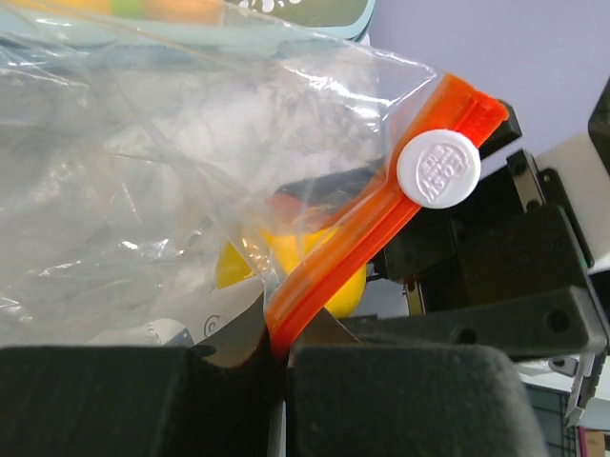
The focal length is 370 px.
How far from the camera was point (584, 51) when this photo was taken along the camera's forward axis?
1.827 feet

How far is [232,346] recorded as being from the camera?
0.250 ft

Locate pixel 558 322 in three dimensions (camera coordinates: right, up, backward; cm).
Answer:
(8.8, -3.1, -13.1)

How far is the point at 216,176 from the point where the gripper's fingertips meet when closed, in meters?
0.167

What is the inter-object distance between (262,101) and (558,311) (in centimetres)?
25.1

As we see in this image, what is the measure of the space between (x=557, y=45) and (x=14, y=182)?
2.329 ft

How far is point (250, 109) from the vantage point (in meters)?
0.299

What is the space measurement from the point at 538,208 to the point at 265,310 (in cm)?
12.8

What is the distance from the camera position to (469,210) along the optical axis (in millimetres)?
197

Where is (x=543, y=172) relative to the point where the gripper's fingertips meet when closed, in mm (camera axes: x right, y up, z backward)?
(115, 46, -21)

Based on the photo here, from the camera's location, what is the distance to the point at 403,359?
33 mm

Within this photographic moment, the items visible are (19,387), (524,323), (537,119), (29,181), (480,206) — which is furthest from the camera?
(537,119)

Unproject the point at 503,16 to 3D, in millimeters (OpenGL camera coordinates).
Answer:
(310, 345, -587)

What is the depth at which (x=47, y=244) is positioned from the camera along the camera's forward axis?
0.254m

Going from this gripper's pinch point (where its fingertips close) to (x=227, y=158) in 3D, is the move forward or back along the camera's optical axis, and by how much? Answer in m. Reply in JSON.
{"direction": "forward", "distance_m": 0.140}

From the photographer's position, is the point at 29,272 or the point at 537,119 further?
the point at 537,119

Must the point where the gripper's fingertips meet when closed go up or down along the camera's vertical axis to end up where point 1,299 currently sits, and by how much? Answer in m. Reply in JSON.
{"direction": "down", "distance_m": 0.023}

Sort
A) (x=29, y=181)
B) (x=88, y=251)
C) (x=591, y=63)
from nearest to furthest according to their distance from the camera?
1. (x=29, y=181)
2. (x=88, y=251)
3. (x=591, y=63)

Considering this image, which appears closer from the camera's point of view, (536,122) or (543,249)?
(543,249)

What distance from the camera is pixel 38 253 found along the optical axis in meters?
0.250

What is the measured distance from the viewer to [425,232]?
205 millimetres

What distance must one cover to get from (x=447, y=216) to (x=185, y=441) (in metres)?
0.187

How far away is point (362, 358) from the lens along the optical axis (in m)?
0.033

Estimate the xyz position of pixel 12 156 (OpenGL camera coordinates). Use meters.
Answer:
(-0.187, 0.049, -0.233)

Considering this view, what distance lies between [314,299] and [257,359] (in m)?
0.029

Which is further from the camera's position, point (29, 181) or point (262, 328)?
point (29, 181)

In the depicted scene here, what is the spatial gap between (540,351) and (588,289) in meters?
0.030
